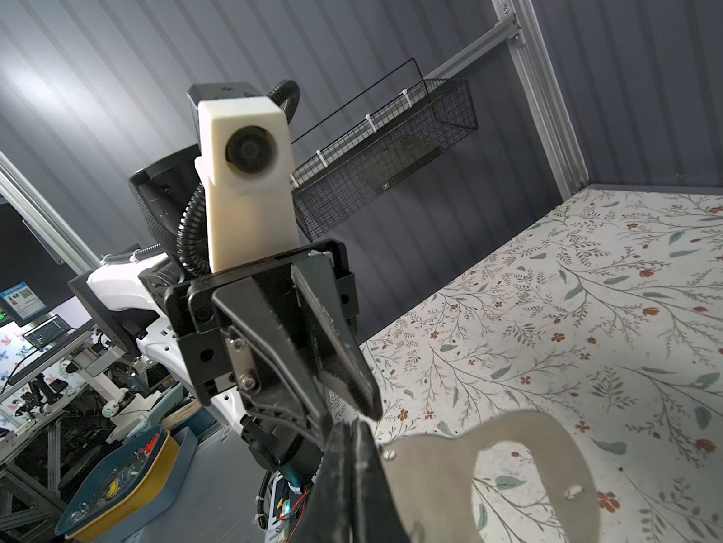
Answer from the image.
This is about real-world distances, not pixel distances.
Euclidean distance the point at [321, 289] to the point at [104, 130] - 0.707 meters
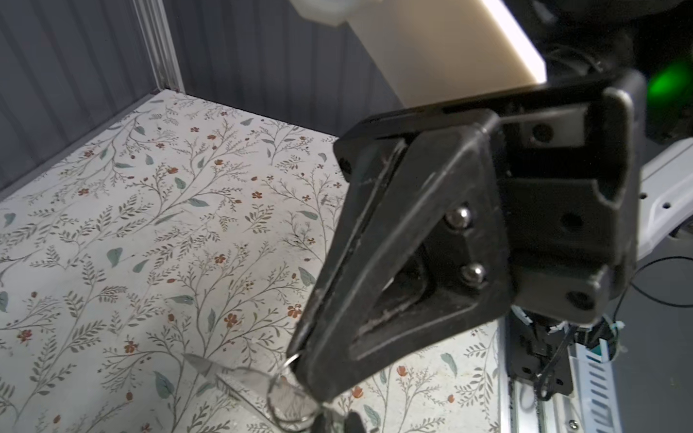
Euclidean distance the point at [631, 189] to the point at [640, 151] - 0.009 meters
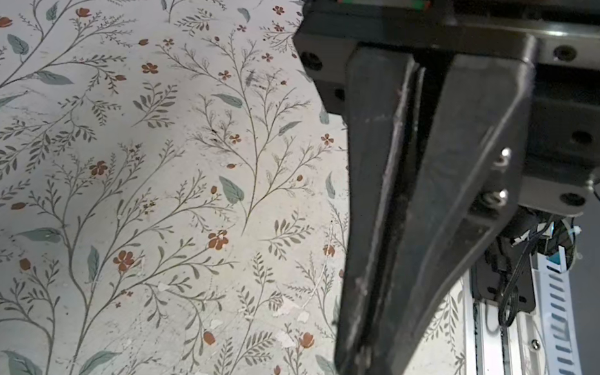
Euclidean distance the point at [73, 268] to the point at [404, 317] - 0.349 meters
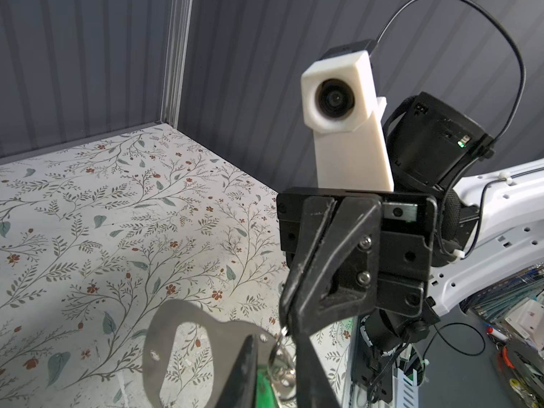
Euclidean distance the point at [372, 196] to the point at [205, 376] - 0.324 meters
